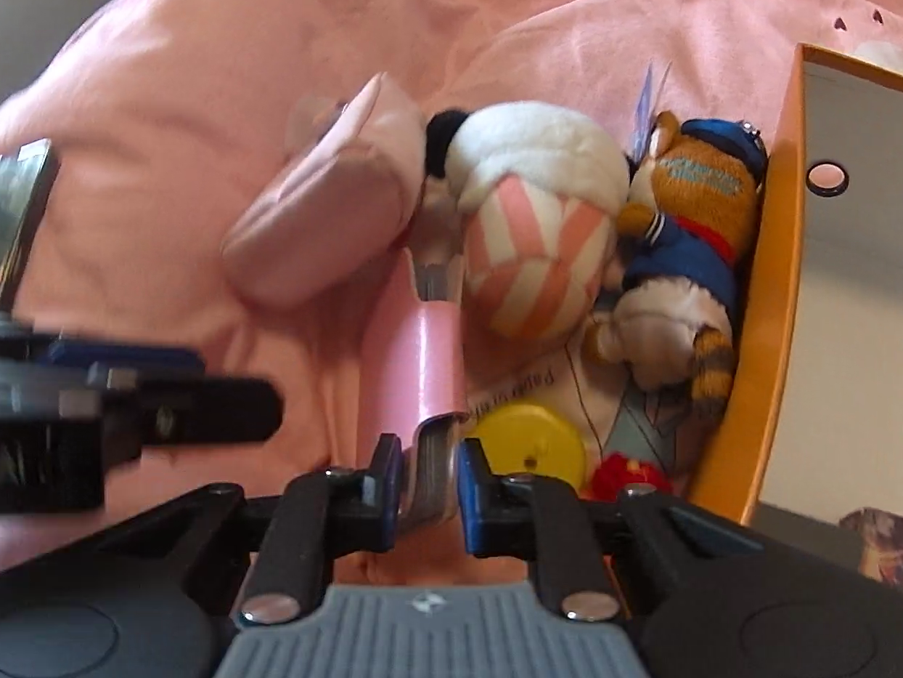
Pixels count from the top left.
1. 0.06 m wide hole, the padded pink pouch seen at <342, 204> pass or not
Yes or no?
yes
2. What's the real length of the padded pink pouch seen at <342, 204>, longest dimension? Answer in meters.
roughly 0.105 m
